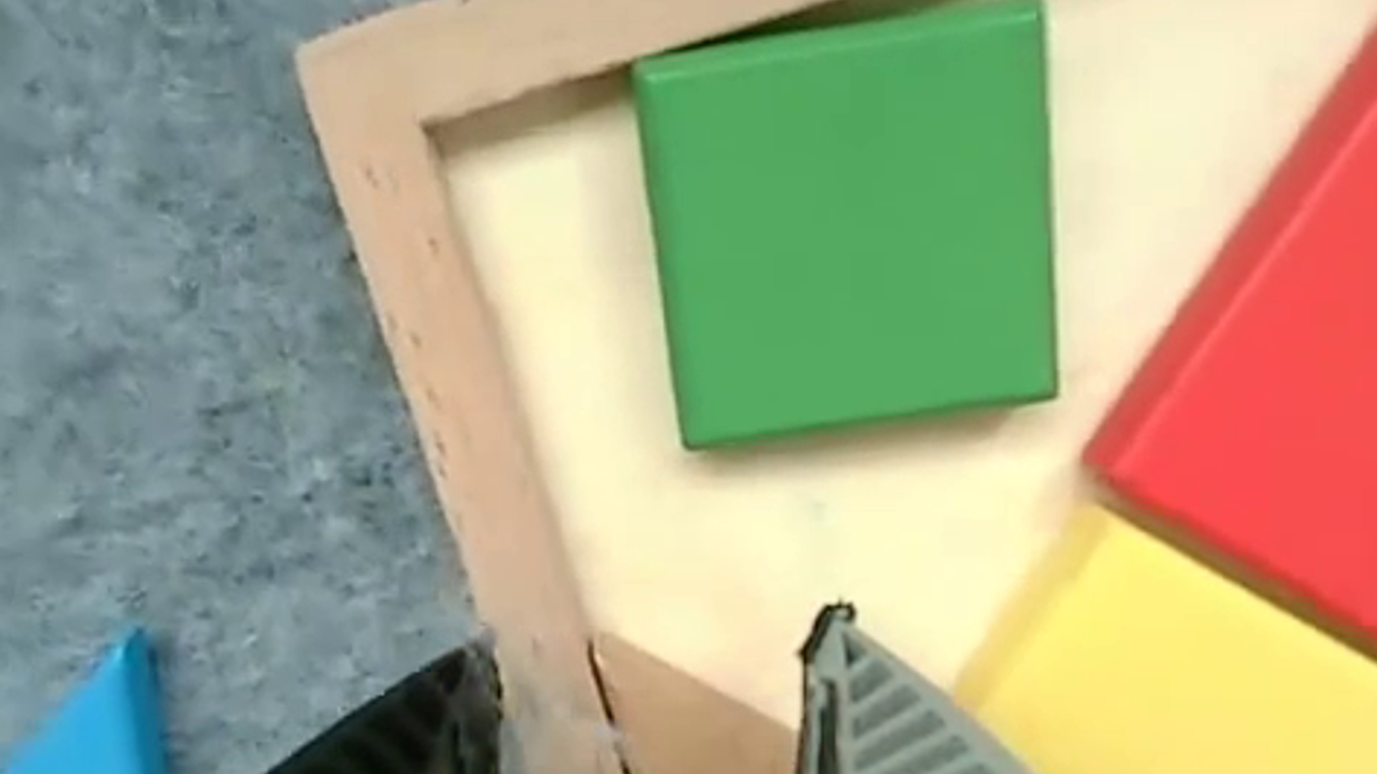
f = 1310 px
> Tell me if the green square near (x=848, y=222) is wider than 80 millimetres.
no
> Next, the distance between the yellow triangle near (x=1241, y=752) and the red triangle near (x=1358, y=400). Reply in plain English.
The distance of the yellow triangle near (x=1241, y=752) from the red triangle near (x=1358, y=400) is about 37 millimetres.
